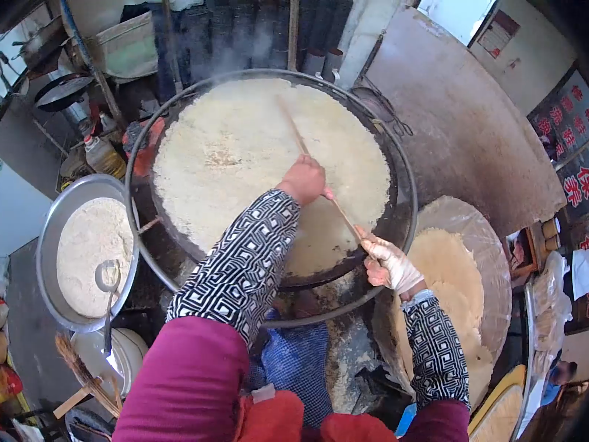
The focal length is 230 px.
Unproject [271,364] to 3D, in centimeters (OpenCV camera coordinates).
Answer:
(-4.8, 32.7, 44.1)

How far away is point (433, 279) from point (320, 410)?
0.62m

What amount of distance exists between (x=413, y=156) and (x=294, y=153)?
2.714 feet

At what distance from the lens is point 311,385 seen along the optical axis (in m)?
0.39

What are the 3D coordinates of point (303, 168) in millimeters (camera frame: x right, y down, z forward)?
(19, -103, 438)

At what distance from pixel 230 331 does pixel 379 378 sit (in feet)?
3.06

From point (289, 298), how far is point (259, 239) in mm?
660

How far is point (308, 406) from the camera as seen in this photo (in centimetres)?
36.0

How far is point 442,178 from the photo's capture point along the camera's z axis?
94.9 cm

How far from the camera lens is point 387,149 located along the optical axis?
62.2cm

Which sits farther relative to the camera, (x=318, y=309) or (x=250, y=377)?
(x=318, y=309)

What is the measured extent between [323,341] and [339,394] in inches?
22.47

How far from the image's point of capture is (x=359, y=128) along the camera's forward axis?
0.61 metres

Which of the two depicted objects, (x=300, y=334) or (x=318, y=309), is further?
(x=318, y=309)

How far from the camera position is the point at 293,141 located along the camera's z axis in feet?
1.79

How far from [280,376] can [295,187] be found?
1.298 ft

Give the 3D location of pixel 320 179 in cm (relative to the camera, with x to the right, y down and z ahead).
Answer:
(5.3, -8.3, 44.9)

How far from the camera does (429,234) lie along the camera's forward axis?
783 millimetres

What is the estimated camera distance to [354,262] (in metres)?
0.47

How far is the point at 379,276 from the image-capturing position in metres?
0.40
